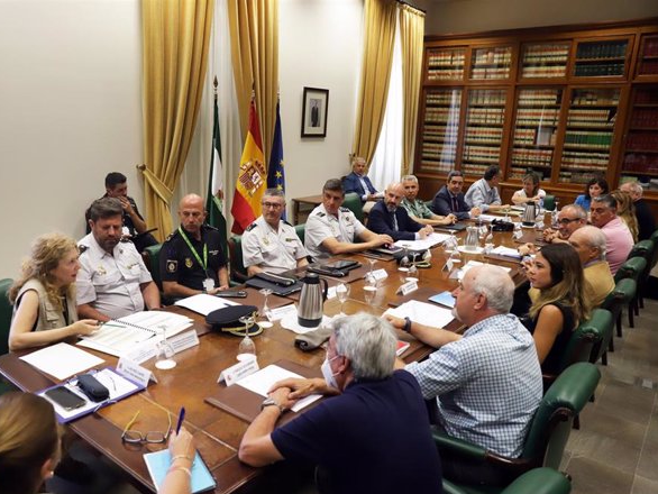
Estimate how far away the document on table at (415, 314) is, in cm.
246.3
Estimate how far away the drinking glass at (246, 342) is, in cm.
199.5
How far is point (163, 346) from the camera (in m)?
1.945
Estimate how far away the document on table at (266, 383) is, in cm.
176.4
